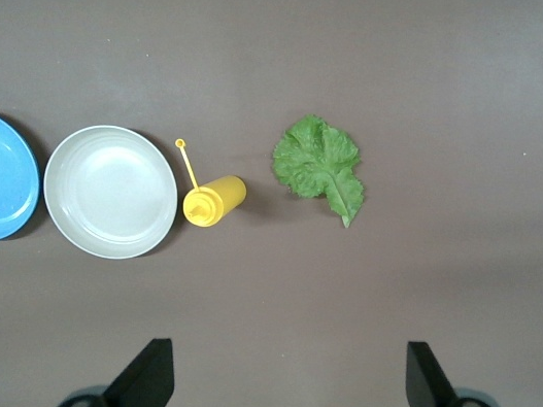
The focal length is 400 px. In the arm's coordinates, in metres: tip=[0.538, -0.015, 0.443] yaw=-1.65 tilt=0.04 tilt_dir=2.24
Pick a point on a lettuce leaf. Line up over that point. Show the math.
Lettuce leaf: pixel (315, 155)
Going straight down, the gripper lands at: (318, 203)
Error right in the image ≈ -0.002 m
Error up in the image ≈ 0.073 m
Image right, in the arm's axes = (cos(yaw), sin(yaw)) = (cos(-1.65), sin(-1.65)) = (-0.079, -0.997)
Image up, in the arm's axes = (-sin(yaw), cos(yaw)) = (0.997, -0.079)
Move = error right * image right + error up * image up = -0.002 * (-0.079, -0.997) + 0.073 * (0.997, -0.079) = (0.073, -0.004) m
Target = tip + move = (0.538, -0.015) + (0.073, -0.004) = (0.611, -0.019) m
Length of the move = sqrt(0.073^2 + (-0.004)^2) = 0.073 m
Lined up before the move (within 0.02 m)? 0.073 >= 0.02, so no
